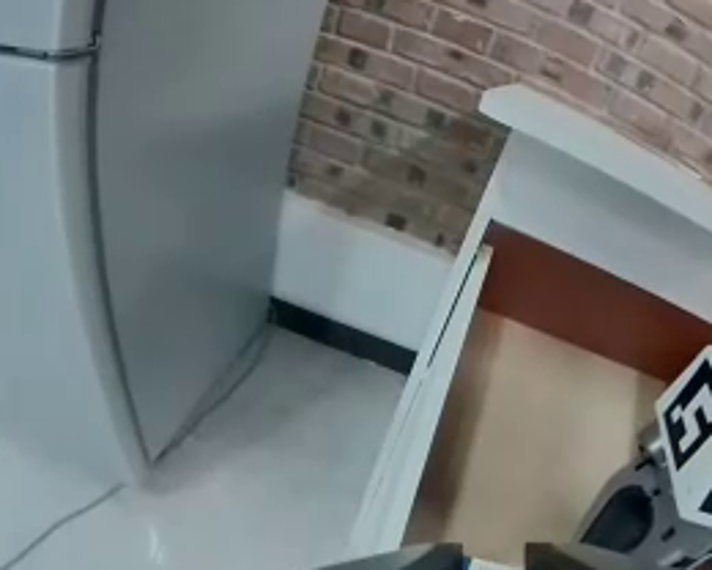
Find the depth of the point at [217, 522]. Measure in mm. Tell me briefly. The z-distance from the camera to the point at [217, 522] is 701 mm.
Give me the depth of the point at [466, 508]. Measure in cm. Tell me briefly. The camera is separated from the point at [466, 508] by 33.2 cm.
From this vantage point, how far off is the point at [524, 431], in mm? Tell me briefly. The distance between the lens and the point at [524, 431] is 371 mm.
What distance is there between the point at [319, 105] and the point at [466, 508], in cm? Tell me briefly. The point at [466, 508] lies at a distance from the point at [319, 105] of about 82.4 cm.
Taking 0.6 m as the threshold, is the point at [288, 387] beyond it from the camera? Yes.
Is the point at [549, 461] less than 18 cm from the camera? No.
